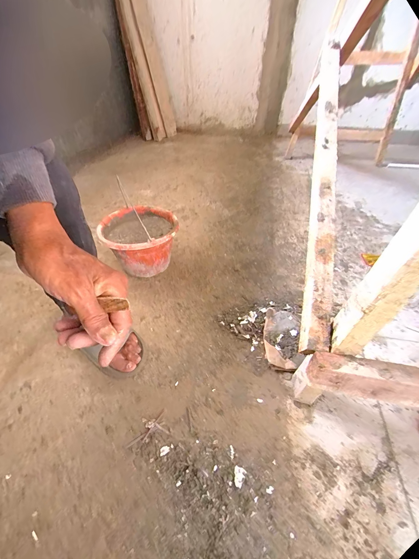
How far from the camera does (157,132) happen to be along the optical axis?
1990mm

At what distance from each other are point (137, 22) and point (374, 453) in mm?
2438

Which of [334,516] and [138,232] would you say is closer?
[334,516]

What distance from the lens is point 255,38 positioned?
5.433 feet

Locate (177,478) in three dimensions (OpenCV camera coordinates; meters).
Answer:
(-0.057, 0.354, 0.445)

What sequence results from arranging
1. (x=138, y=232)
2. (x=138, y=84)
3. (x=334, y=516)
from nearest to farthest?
(x=334, y=516) → (x=138, y=232) → (x=138, y=84)

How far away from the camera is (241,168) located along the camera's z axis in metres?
1.702

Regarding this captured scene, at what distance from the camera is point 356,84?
5.755 feet

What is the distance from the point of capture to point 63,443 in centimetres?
49.0

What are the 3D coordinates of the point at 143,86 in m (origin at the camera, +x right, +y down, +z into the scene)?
(-0.484, -1.415, 1.833)

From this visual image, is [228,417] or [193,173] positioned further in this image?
[193,173]

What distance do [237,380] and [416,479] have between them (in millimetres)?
349

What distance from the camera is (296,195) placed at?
53.02 inches

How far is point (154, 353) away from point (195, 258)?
0.405 meters

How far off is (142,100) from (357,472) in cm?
232.4

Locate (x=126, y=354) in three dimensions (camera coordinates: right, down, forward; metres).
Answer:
(-0.197, 0.178, 0.592)

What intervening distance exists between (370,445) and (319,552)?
20.0 cm

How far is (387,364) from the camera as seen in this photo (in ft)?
1.317

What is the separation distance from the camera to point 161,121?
1957 mm

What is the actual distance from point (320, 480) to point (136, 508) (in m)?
0.320

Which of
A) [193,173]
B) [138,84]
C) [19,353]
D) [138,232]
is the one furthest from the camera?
[138,84]

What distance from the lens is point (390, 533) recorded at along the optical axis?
15.50 inches

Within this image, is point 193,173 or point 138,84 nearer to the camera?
point 193,173
